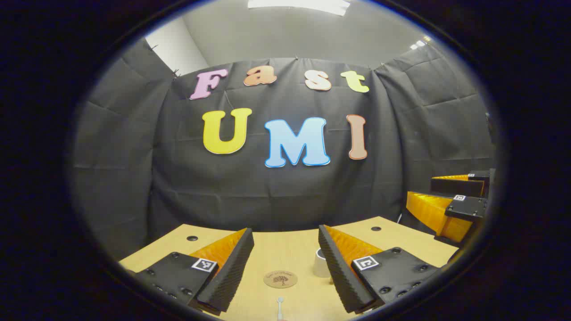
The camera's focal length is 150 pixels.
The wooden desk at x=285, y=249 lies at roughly 448 millimeters from the camera.
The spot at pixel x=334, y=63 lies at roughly 724 millimeters from the camera.
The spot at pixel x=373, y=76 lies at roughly 710 millimeters from the camera.
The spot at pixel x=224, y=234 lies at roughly 546 millimeters from the camera.
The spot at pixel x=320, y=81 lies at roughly 711 millimeters from the camera.
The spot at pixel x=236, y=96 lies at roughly 691 millimeters from the camera.
